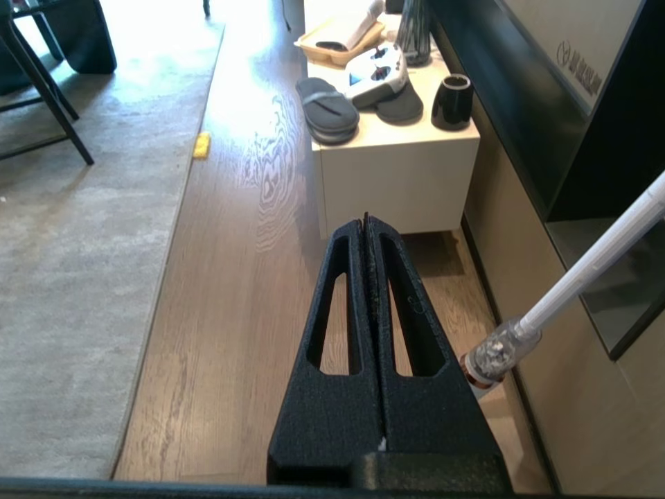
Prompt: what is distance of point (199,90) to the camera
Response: Approximately 199.1 centimeters.

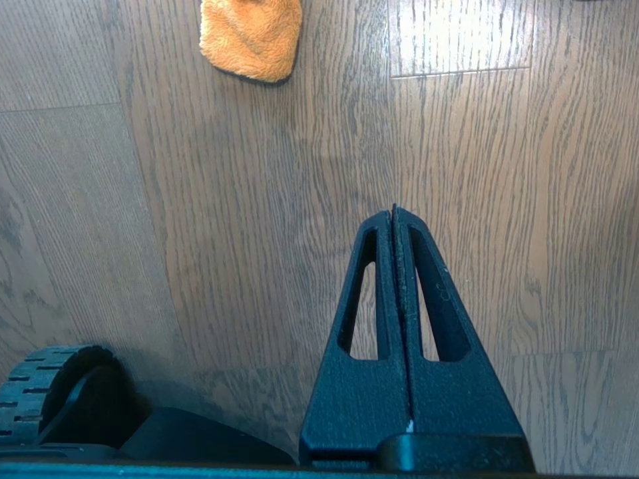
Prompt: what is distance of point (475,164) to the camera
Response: Approximately 40.4 centimeters.

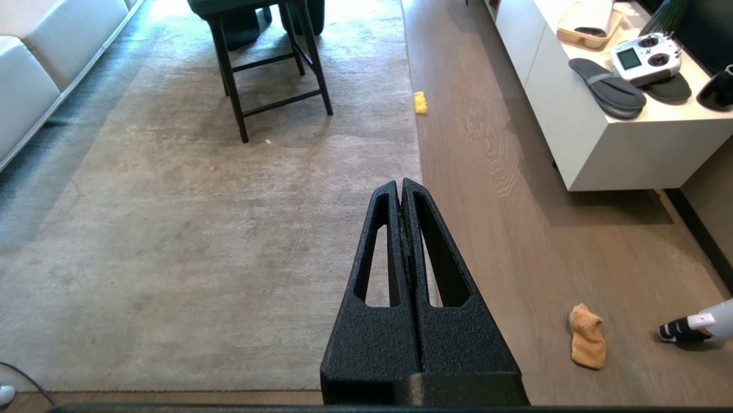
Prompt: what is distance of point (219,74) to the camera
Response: Approximately 191.0 centimeters.

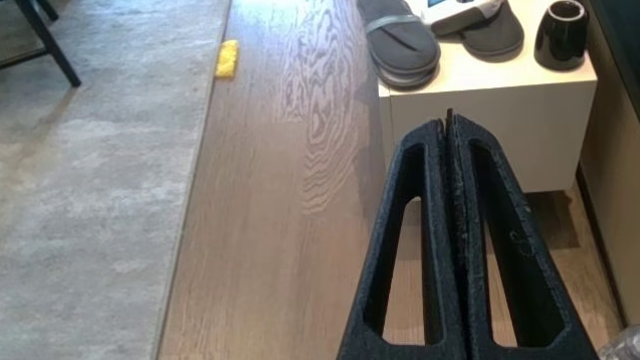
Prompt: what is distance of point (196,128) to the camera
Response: Approximately 170.1 centimeters.

